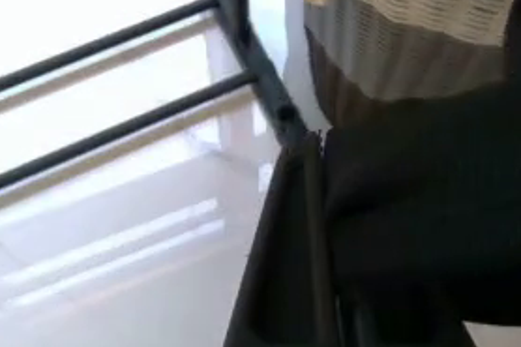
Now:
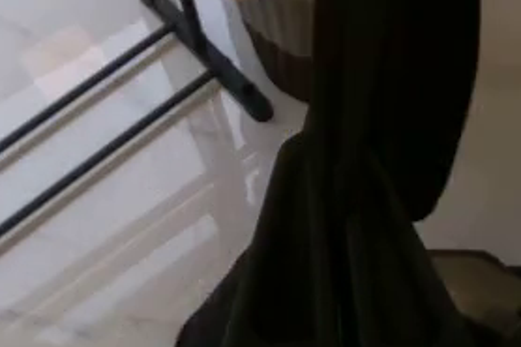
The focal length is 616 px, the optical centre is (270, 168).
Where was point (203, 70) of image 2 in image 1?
[238, 70]
